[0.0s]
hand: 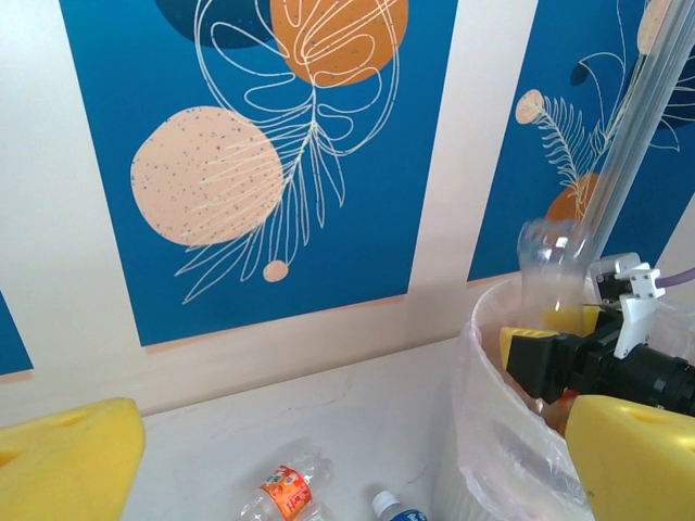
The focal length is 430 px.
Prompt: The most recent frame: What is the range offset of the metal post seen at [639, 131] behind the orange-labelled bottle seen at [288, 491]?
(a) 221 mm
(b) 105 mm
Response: (a) 221 mm

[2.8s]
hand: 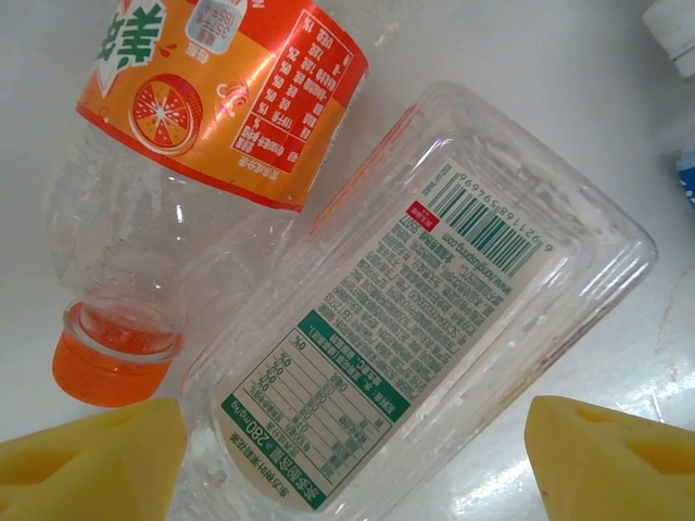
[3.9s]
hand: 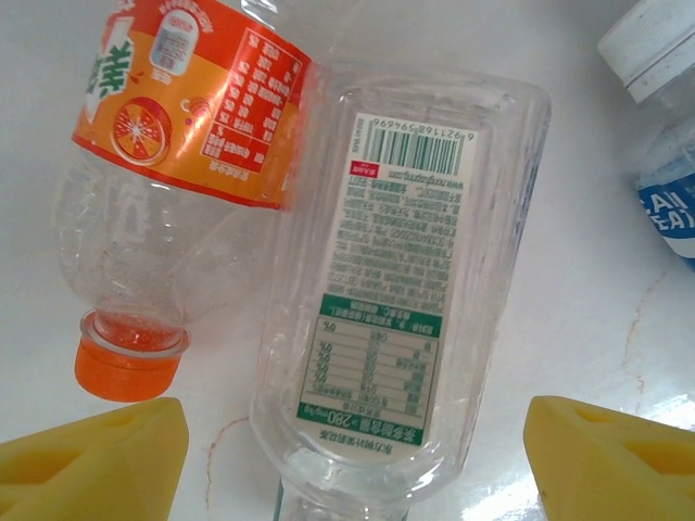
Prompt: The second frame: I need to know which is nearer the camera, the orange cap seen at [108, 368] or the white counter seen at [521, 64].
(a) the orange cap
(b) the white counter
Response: (a) the orange cap

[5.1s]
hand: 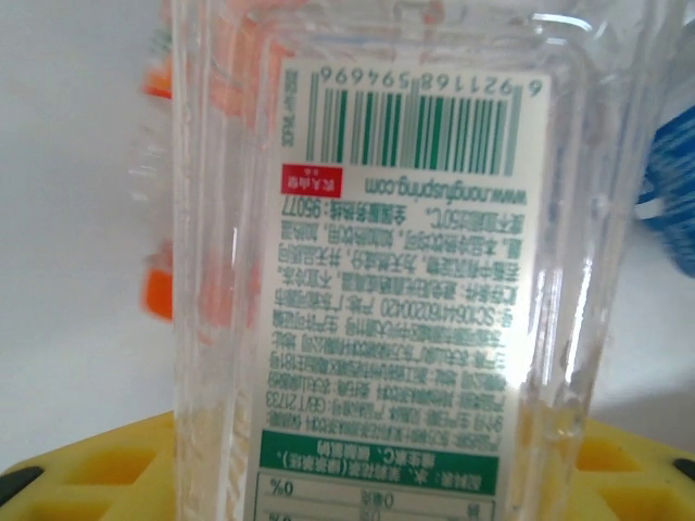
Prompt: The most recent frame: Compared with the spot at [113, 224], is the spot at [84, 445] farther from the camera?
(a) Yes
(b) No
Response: (b) No

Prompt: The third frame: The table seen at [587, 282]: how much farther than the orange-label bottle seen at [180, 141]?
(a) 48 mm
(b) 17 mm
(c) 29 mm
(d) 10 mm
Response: (a) 48 mm

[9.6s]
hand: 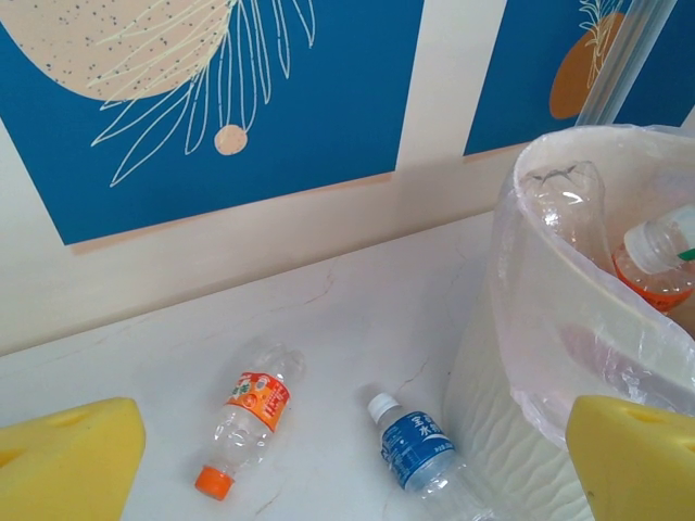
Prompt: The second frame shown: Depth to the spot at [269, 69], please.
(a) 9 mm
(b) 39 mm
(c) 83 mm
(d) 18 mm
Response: (c) 83 mm

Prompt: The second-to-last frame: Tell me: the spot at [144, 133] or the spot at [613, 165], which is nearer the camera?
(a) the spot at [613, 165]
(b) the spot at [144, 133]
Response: (a) the spot at [613, 165]

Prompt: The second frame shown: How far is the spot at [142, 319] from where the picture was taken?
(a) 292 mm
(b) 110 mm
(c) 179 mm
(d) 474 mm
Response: (b) 110 mm

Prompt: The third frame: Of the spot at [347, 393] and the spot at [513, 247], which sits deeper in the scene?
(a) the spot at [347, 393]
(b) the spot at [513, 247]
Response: (b) the spot at [513, 247]

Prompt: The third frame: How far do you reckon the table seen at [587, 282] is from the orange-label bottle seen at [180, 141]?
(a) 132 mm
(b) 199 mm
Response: (a) 132 mm

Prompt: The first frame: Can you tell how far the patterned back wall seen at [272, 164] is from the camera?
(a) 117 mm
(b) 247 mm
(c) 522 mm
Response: (c) 522 mm

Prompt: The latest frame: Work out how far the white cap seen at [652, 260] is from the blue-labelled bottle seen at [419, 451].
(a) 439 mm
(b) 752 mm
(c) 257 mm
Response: (c) 257 mm

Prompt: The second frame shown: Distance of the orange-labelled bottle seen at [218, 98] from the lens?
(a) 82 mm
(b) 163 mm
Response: (a) 82 mm

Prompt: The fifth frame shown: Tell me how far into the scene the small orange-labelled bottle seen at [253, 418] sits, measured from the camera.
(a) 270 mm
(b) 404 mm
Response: (b) 404 mm

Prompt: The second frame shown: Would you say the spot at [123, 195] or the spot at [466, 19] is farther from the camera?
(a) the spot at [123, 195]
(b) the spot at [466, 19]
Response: (b) the spot at [466, 19]

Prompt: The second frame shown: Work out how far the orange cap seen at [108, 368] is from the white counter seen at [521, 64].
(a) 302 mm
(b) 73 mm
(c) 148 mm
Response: (c) 148 mm

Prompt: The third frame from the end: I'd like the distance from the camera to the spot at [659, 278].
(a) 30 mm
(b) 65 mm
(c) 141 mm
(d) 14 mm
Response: (c) 141 mm

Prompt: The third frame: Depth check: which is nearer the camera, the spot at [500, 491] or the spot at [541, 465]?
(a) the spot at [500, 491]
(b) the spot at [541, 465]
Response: (b) the spot at [541, 465]

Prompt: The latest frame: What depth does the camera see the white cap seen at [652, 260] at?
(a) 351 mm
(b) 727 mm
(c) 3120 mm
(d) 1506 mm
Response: (a) 351 mm

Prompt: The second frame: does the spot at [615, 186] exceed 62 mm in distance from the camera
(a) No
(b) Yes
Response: (b) Yes

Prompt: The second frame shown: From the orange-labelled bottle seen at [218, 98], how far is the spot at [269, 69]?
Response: 12 mm.

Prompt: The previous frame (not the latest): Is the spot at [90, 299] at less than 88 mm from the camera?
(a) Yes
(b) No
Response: (b) No

